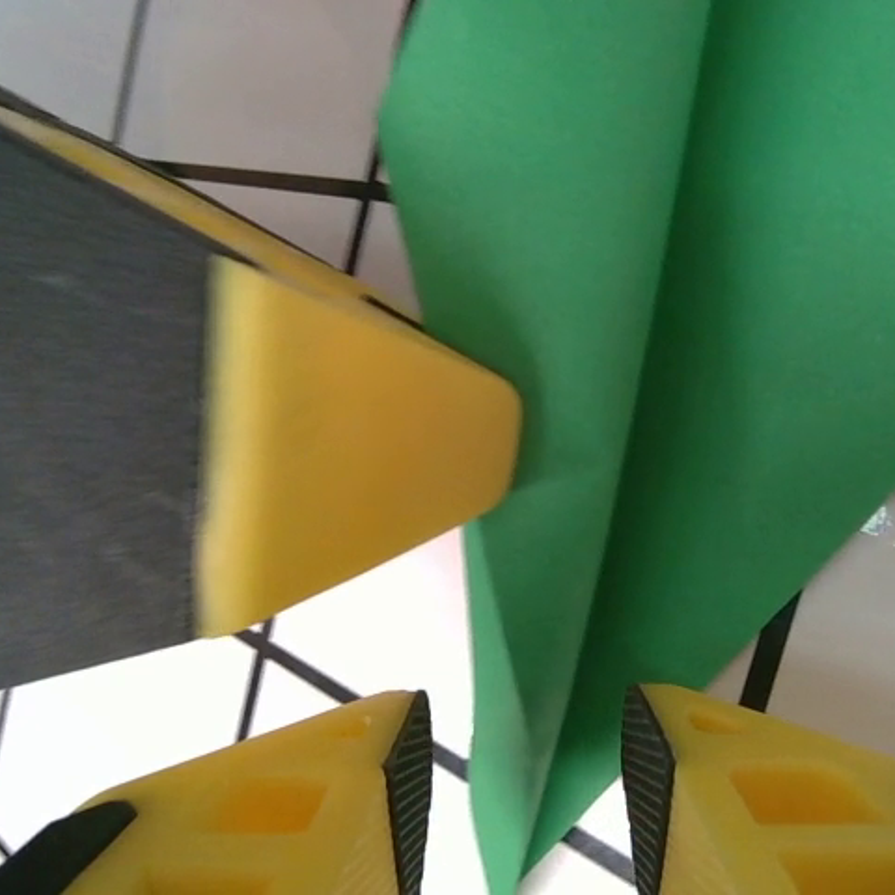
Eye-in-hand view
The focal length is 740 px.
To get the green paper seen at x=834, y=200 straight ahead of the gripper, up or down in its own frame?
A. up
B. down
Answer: A. up
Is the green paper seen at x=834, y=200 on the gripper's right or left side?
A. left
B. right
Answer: B. right
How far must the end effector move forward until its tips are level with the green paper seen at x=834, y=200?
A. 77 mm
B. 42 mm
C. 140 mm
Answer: B. 42 mm
